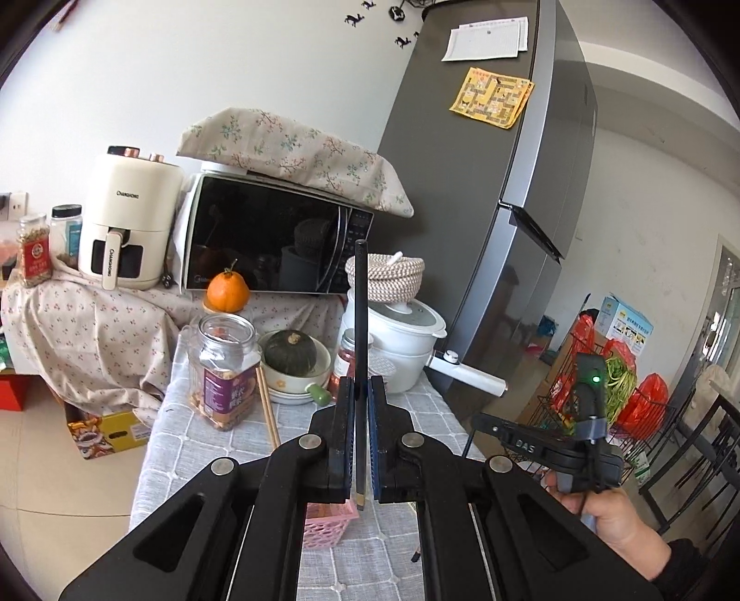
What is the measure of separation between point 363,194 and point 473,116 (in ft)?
1.483

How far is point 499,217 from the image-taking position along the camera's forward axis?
0.659 metres

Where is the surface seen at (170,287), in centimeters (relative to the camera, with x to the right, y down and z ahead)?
(-46.5, -6.0, 57.5)

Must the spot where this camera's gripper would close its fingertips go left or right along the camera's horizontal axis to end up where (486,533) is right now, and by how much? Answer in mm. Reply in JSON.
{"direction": "right", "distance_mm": 30}

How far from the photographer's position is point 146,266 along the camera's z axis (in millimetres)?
495

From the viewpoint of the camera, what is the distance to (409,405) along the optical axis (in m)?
0.621

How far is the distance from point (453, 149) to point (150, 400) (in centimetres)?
109.8

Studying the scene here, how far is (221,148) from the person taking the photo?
1.325ft

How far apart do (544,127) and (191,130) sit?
81.6cm

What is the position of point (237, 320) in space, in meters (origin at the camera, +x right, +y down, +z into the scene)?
(-0.194, 0.013, 0.411)

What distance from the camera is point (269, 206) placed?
563 mm

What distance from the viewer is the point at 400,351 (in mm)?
580

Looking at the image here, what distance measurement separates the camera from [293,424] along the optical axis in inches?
18.43

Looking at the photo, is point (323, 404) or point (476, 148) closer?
point (323, 404)

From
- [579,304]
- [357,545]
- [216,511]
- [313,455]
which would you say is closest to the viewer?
[216,511]

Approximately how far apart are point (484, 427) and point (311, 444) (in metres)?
0.221

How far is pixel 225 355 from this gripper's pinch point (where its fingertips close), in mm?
295

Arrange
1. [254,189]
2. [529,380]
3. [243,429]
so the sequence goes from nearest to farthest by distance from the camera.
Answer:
1. [243,429]
2. [254,189]
3. [529,380]

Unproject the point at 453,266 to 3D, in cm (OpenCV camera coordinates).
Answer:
(26.1, -13.1, 77.6)

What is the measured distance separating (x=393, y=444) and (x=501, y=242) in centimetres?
71.6

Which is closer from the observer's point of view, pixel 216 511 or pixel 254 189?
pixel 216 511

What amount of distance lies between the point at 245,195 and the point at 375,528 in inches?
25.10

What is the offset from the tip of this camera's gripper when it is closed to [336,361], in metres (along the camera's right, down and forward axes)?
(-0.049, 0.062, 0.417)

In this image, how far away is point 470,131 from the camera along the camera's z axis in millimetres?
690

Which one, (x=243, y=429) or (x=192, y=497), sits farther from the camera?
(x=243, y=429)

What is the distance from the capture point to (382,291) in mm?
590

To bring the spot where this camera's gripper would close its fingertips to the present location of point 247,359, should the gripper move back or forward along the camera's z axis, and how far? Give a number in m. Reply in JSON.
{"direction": "forward", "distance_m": 0.260}
